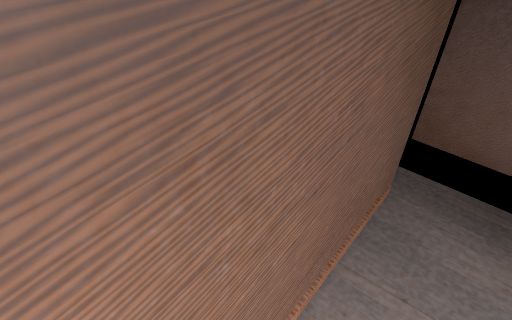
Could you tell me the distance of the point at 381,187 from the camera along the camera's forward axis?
303.9 centimetres

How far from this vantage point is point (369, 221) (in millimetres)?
3015

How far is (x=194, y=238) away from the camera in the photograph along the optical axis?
988mm

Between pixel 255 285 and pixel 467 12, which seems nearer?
pixel 255 285

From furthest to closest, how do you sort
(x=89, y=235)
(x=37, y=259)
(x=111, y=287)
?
(x=111, y=287) → (x=89, y=235) → (x=37, y=259)

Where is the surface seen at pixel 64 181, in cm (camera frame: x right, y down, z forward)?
(-31.2, 3.5, 59.3)

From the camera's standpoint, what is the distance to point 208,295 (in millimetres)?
1206

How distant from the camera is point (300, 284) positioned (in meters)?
2.161

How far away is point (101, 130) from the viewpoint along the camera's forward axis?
60.9 cm

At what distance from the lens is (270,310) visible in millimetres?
1874

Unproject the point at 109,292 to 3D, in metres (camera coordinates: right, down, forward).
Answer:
(-0.321, 0.290, 0.796)

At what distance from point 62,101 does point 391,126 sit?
7.212 ft

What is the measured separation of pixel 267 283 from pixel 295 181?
0.544m

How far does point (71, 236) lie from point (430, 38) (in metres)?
2.314

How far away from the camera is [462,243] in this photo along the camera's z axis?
9.402 feet

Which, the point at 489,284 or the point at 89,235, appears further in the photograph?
the point at 489,284

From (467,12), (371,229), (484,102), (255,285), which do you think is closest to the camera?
(255,285)

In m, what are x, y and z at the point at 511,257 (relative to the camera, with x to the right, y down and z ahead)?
(1.951, 0.745, 2.774)

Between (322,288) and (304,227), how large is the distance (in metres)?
0.959

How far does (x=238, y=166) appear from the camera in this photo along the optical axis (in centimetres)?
101.9

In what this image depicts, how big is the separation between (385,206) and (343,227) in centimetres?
86.9

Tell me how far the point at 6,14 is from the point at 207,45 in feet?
1.178

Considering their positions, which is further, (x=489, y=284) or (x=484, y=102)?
(x=484, y=102)
